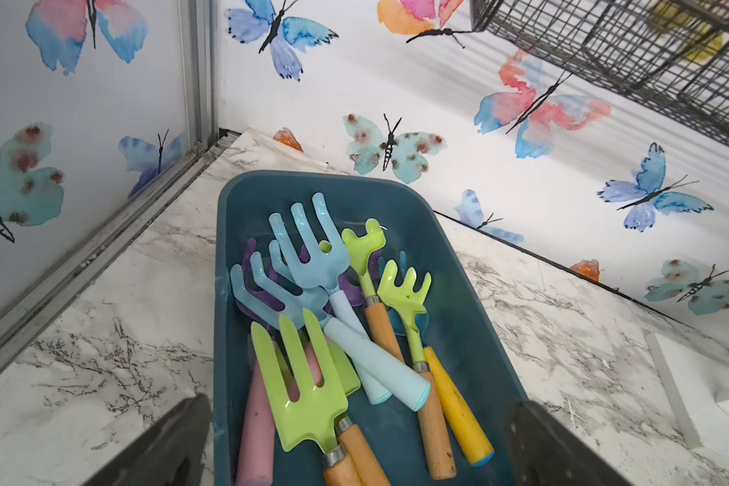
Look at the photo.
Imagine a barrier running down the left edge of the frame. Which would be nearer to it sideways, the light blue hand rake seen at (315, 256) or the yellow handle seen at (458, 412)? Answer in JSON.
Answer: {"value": "the light blue hand rake"}
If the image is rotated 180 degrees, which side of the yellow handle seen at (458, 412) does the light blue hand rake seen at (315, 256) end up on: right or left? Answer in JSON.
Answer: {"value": "right"}
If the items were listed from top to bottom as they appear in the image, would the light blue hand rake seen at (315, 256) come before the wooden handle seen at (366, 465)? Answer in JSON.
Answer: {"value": "yes"}
